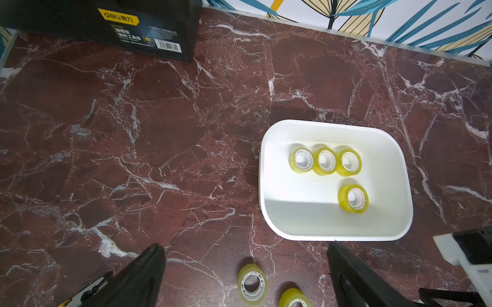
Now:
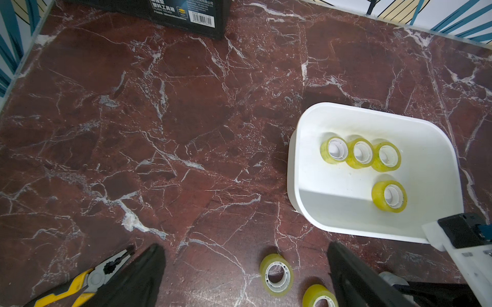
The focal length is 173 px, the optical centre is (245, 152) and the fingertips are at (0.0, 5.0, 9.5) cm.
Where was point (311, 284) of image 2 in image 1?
[286, 289]
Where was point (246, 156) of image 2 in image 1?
[219, 173]
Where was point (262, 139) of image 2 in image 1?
[234, 155]
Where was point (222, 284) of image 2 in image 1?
[201, 298]
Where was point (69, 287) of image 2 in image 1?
out of view
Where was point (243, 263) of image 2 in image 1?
[220, 276]
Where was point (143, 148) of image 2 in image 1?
[116, 174]
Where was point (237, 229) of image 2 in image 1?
[214, 244]
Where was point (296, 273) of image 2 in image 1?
[272, 280]
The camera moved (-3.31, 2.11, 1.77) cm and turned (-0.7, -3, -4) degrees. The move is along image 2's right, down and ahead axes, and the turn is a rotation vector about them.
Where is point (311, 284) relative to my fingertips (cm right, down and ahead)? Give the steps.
Match in image 1: (286, 289)
Lens distortion: small
With the camera's turn undone = (286, 289) rotated by (0.7, 3, 4) degrees = (286, 290)
Shift in x = 286 - 311 = -25 px
Pixels from centre = 286 - 245 = 41 px
Depth = (focal length × move right - pixels from centre × move ahead) / shift = (173 × (-3.31) - 41 × 1.77) / (-25) = (-572.63 - 72.57) / (-25) = -645.2 / (-25) = 25.8 cm
Right of the camera ≈ 9.8 cm
Down from the camera ≈ 18.6 cm
From the fingertips = (right, down, depth) - fingertips = (9.8, 18.6, 25.8) - (0.0, 5.0, 9.5) = (9.8, 13.6, 16.3) cm
Between the fingers? no
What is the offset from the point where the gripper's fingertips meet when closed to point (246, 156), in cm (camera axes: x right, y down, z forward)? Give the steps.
Match in image 1: (219, 173)
Lens distortion: small
With the camera's turn undone = (219, 173) rotated by (0.7, 3, 4) degrees = (227, 169)
Shift in x = 227 - 246 = -19 px
Pixels from centre = 227 - 245 = -18 px
Depth = (focal length × move right - pixels from centre × move ahead) / shift = (173 × (-3.31) - (-18) × 1.77) / (-19) = (-572.63 - (-31.86)) / (-19) = -540.77 / (-19) = 28.5 cm
Right of the camera ≈ 0.0 cm
Down from the camera ≈ 0.7 cm
From the fingertips = (right, down, depth) - fingertips = (0.0, 0.7, 28.5) - (0.0, 5.0, 9.5) = (0.0, -4.3, 19.0) cm
Between the fingers? no
